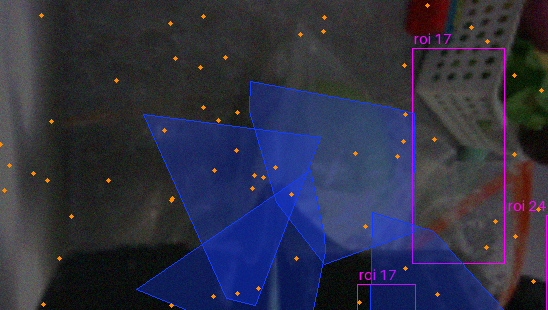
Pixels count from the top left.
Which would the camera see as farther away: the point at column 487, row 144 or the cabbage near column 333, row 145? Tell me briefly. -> The point at column 487, row 144.
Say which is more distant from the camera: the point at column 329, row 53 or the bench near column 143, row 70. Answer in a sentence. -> The point at column 329, row 53 is more distant.
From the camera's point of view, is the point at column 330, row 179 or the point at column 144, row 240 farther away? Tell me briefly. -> Looks like the point at column 144, row 240.
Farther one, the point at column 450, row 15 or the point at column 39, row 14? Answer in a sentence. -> The more distant is the point at column 450, row 15.
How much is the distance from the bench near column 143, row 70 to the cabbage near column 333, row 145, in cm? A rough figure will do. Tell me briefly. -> approx 11 centimetres
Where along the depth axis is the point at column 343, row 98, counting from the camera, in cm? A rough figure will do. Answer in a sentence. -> I'd estimate 16 centimetres.
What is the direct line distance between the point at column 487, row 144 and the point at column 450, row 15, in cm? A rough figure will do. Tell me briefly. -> Just about 20 centimetres.
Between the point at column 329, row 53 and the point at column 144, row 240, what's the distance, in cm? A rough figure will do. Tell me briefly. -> About 19 centimetres, straight-line.
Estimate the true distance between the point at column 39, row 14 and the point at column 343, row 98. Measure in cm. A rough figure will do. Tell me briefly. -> Roughly 14 centimetres in a straight line.
